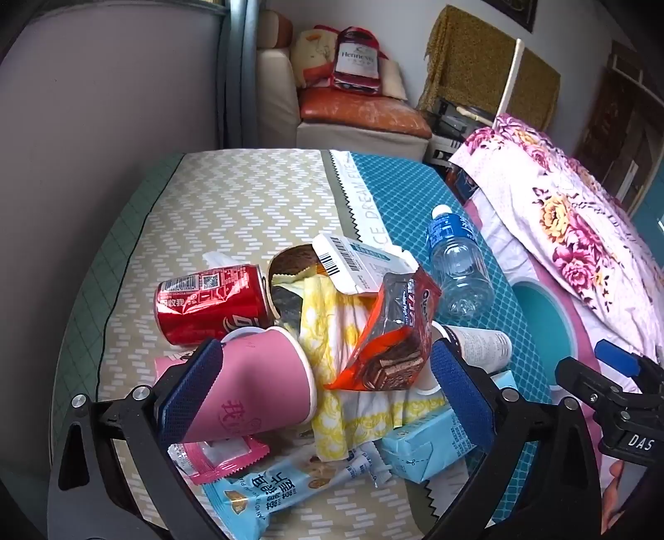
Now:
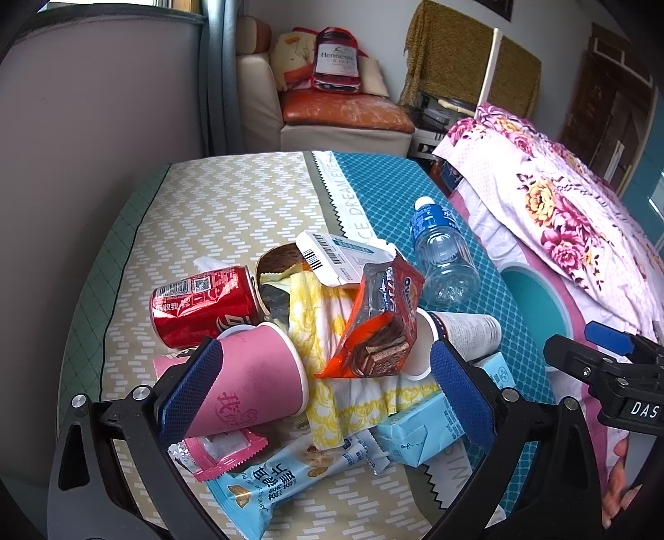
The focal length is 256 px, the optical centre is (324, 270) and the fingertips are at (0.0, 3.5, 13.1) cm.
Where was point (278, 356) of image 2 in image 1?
[287, 363]
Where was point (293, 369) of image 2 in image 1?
[302, 377]
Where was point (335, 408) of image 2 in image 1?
[342, 420]
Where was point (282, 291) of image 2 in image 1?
[294, 294]
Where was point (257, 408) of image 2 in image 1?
[261, 418]
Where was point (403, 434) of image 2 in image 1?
[408, 450]
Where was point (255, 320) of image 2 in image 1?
[265, 322]
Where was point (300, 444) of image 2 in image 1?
[302, 454]
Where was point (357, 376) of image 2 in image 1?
[368, 389]
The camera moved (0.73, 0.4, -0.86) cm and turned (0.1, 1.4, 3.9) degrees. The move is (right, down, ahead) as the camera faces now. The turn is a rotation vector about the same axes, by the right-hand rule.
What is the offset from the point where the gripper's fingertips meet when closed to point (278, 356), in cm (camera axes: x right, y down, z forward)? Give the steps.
In image 1: (287, 363)
Lens distortion: too large to triangulate
Depth ≈ 14.9 cm
Right of the camera ≈ -2.8 cm
Down from the camera ≈ 5.3 cm
From the fingertips = (right, down, depth) - fingertips = (-2.8, 5.3, 14.9) - (0.0, 3.5, 13.1) = (-2.8, 1.8, 1.8) cm
Between the fingers? no
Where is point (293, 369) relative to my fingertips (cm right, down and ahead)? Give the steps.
In image 1: (302, 377)
Lens distortion: too large to triangulate
Depth ≈ 14.8 cm
Right of the camera ≈ -1.9 cm
Down from the camera ≈ 6.0 cm
From the fingertips = (right, down, depth) - fingertips = (-1.9, 6.0, 14.8) - (0.0, 3.5, 13.1) = (-1.9, 2.5, 1.7) cm
Between the fingers? no
